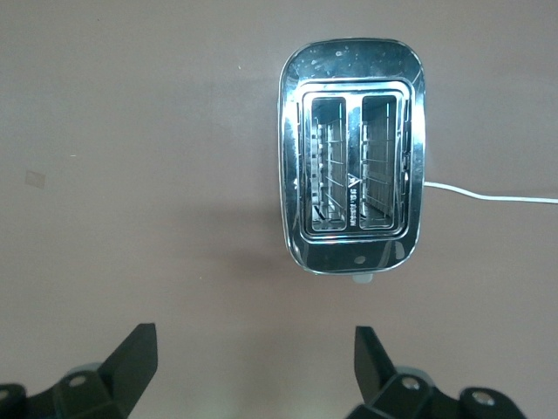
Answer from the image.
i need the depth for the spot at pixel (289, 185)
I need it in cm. 36.0
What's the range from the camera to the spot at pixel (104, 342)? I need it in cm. 58.5
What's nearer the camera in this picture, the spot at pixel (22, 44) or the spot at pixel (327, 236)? spot at pixel (327, 236)
